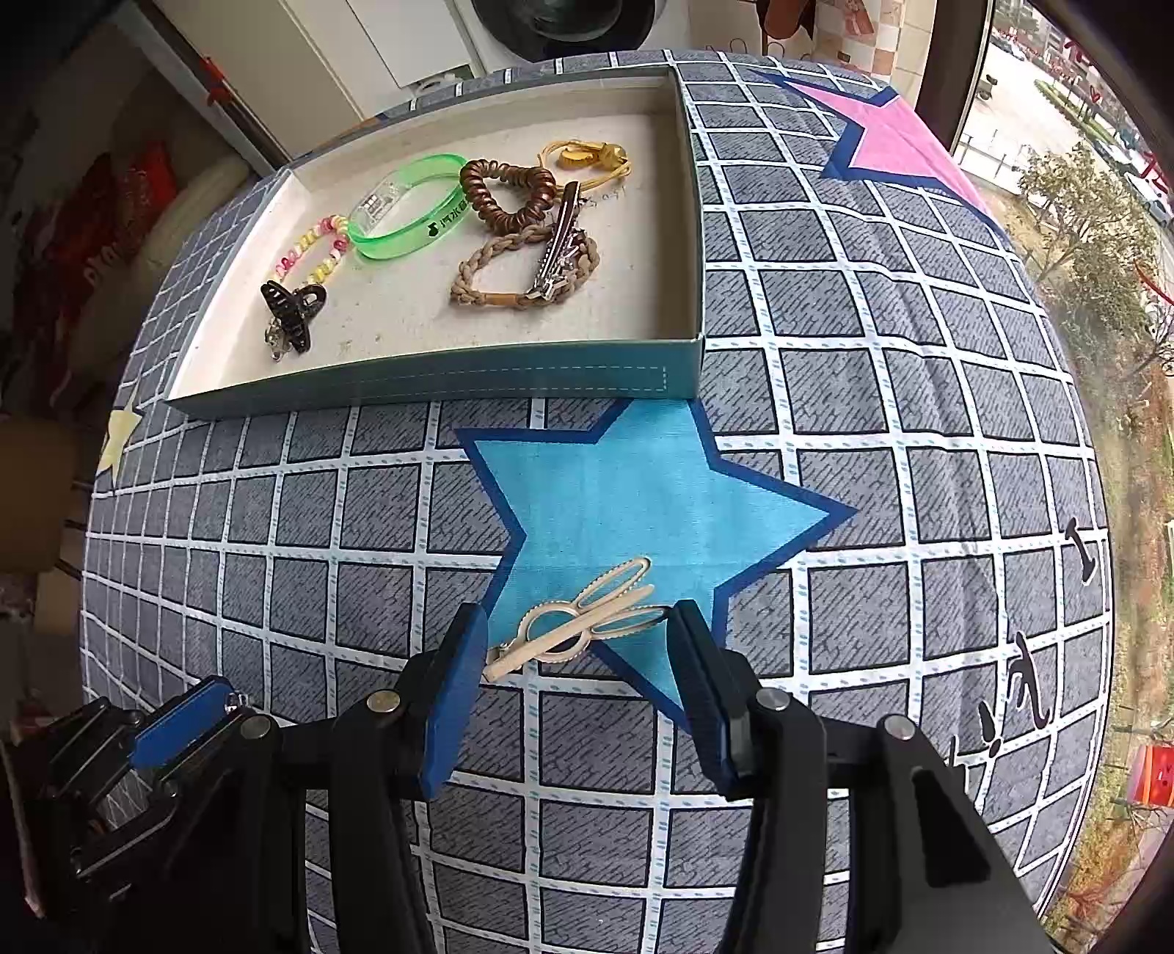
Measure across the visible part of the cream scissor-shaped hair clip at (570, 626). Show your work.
True size ≈ 1.7 cm
Edge pixels: (559, 600), (582, 652)
Size in the image = √((582 − 559)² + (652 − 600)²) = 57 px
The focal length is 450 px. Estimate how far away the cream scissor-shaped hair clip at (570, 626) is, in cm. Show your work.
Distance = focal length × true size / size in the image = 450 × 1.7 / 57 = 13.4 cm
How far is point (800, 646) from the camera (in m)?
0.123
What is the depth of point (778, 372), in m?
0.144
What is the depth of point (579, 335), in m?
0.161
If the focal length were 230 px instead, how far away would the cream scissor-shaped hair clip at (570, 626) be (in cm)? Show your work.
Distance = focal length × true size / size in the image = 230 × 1.7 / 57 = 6.9 cm
